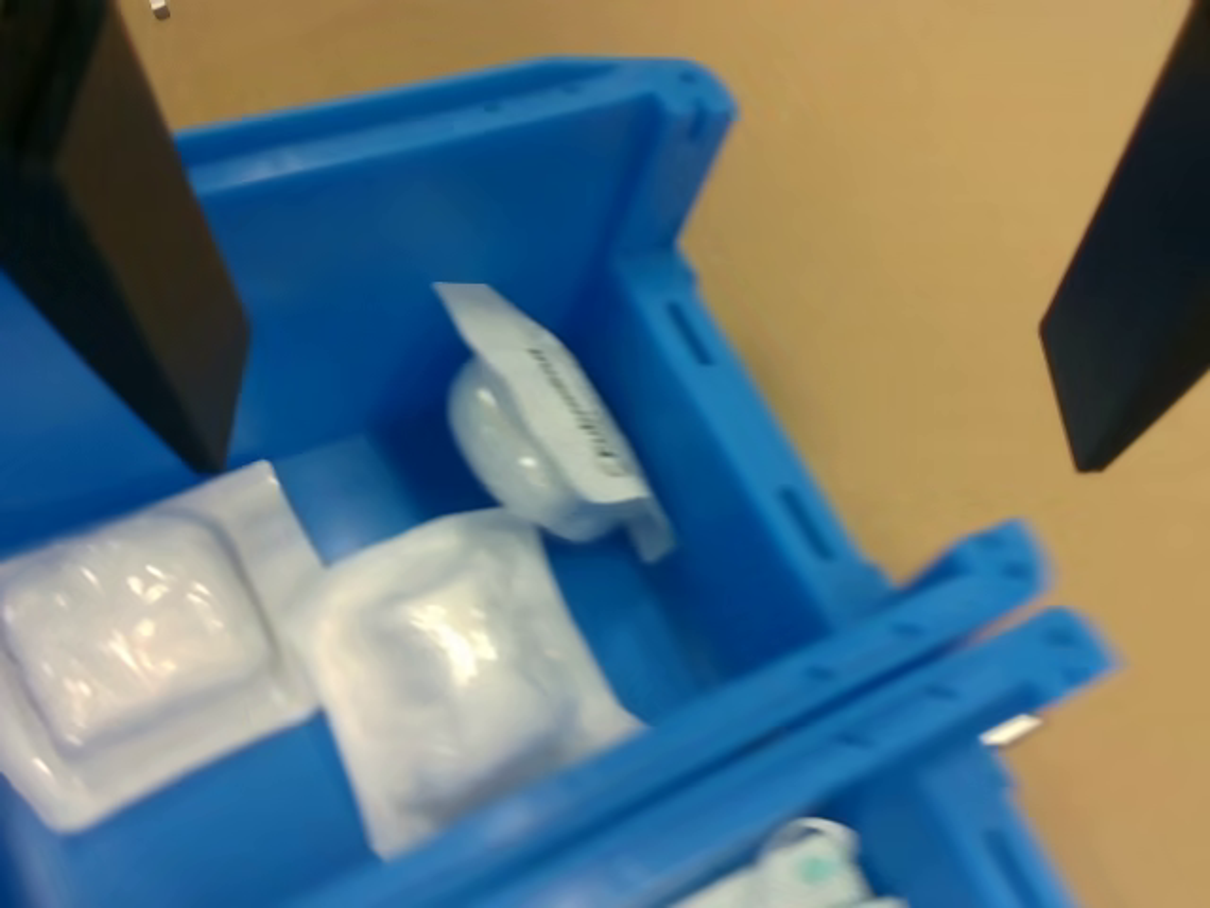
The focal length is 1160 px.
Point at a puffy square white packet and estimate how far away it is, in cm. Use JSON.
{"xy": [460, 681], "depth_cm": 27.9}
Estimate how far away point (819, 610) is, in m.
0.276
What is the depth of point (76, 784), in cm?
27.5
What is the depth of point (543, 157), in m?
0.265
